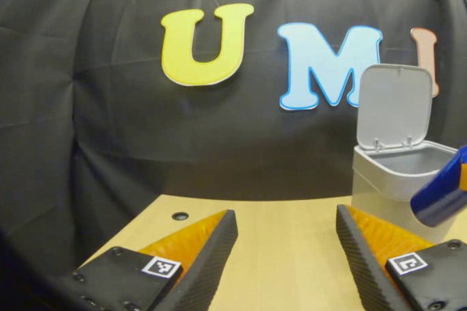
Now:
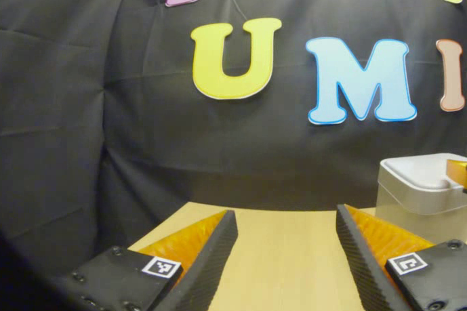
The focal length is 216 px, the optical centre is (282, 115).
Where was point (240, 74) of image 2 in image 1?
[210, 60]
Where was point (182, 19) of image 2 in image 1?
[154, 6]
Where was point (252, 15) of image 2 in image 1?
[224, 1]
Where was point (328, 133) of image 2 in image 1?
[300, 119]
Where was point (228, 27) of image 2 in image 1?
[199, 13]
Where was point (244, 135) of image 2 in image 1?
[214, 123]
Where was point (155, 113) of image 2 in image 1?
[124, 102]
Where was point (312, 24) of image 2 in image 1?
[285, 10]
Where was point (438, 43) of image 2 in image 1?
[413, 31]
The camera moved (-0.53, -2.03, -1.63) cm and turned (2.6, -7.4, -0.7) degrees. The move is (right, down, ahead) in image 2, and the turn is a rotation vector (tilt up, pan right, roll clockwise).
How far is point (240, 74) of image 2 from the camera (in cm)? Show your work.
Same point in image 1: (210, 60)
Lens distortion: too large to triangulate
Depth: about 75.6 cm
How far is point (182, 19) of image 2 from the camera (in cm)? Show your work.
Same point in image 1: (154, 6)
Lens distortion: too large to triangulate
Depth: about 75.8 cm
